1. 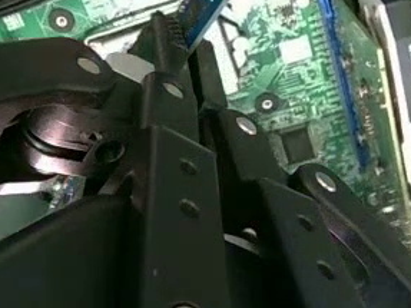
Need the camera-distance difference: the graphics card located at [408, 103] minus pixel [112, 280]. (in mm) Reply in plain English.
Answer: Measured from the camera, the graphics card located at [408, 103] sits behind pixel [112, 280] by 124 millimetres.
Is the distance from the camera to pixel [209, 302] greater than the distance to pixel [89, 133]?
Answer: no
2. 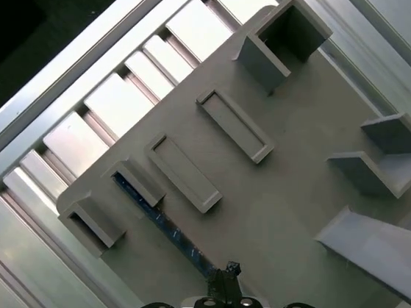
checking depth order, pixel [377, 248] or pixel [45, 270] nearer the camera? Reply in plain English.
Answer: When pixel [377, 248] and pixel [45, 270] are compared by distance to the camera, the closer is pixel [377, 248].
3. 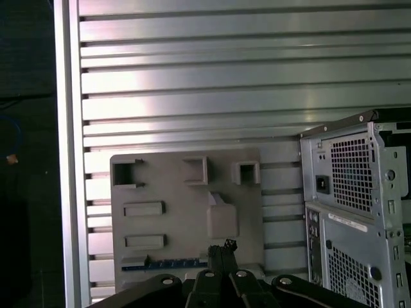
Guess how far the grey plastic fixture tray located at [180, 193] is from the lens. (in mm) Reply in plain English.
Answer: The depth at the grey plastic fixture tray located at [180, 193] is 367 millimetres.
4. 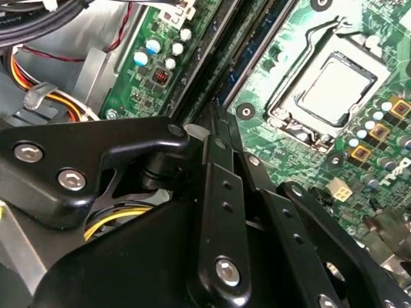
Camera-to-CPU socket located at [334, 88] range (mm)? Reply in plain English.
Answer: The CPU socket located at [334, 88] lies at roughly 185 millimetres from the camera.
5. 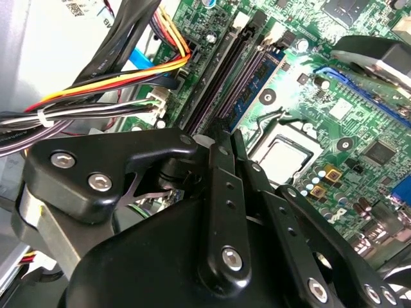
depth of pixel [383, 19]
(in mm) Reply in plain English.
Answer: Seen from the camera, pixel [383, 19] lies at a depth of 156 millimetres.
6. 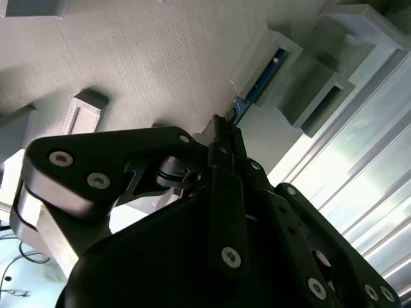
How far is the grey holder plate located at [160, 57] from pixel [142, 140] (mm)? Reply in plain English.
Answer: The 3D distance between the grey holder plate located at [160, 57] and pixel [142, 140] comes to 64 millimetres.
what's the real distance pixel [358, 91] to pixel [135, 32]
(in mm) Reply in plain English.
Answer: Between pixel [358, 91] and pixel [135, 32], the distance is 140 millimetres.
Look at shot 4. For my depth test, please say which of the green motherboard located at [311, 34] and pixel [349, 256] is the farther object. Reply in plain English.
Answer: Of the green motherboard located at [311, 34] and pixel [349, 256], the more remote from the camera is the green motherboard located at [311, 34].
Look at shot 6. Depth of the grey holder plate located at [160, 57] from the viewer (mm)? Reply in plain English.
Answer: The image puts the grey holder plate located at [160, 57] at a depth of 145 millimetres.
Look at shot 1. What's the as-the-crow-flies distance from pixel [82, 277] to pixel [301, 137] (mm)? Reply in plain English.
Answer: Taking depth into account, pixel [82, 277] and pixel [301, 137] are 230 millimetres apart.
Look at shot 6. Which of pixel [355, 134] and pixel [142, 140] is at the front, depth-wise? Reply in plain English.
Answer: For pixel [355, 134] versus pixel [142, 140], closer to the camera is pixel [142, 140].
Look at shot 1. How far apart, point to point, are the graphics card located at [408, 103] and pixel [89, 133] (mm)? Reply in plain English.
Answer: The 3D distance between the graphics card located at [408, 103] and pixel [89, 133] comes to 127 millimetres.
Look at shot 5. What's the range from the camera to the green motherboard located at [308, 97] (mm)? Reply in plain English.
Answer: The camera is separated from the green motherboard located at [308, 97] by 179 millimetres.
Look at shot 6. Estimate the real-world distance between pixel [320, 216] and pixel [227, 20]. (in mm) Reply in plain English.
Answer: A string stretched from pixel [320, 216] to pixel [227, 20] would measure 109 millimetres.
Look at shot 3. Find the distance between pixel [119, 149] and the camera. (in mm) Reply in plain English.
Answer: In camera coordinates, pixel [119, 149] has a depth of 377 millimetres.
